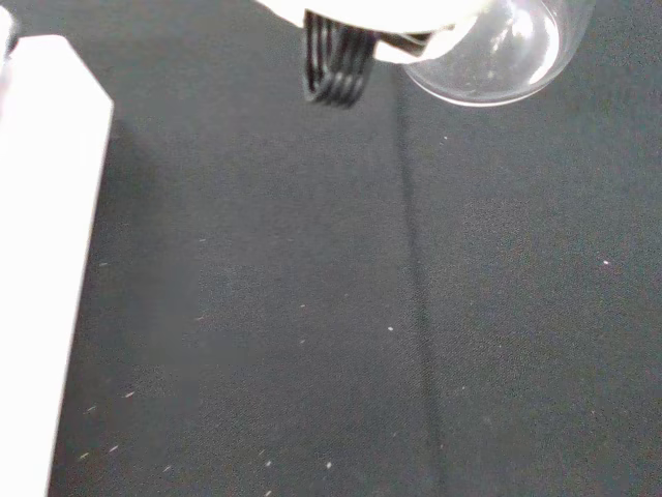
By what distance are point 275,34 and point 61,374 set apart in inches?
8.09

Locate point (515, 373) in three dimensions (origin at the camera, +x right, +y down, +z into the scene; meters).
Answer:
(0.074, 0.051, 0.259)

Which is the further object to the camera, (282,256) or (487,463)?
(282,256)

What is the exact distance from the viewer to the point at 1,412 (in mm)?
228

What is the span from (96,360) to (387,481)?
0.446 ft

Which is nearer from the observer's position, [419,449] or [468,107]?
[419,449]

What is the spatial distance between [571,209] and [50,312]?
23.0cm

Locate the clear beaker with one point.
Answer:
(497, 57)

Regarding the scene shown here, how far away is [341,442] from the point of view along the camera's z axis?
10.06 inches

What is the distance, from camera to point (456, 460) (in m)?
0.248

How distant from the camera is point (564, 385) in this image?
0.838 feet

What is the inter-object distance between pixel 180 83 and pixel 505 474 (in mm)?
250

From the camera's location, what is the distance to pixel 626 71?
0.315m

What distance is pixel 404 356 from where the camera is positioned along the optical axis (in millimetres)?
267

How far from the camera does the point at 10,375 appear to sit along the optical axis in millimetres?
235

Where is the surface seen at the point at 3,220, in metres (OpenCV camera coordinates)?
(-0.124, -0.011, 0.239)

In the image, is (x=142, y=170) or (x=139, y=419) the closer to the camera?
(x=139, y=419)

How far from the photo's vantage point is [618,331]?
0.262 metres
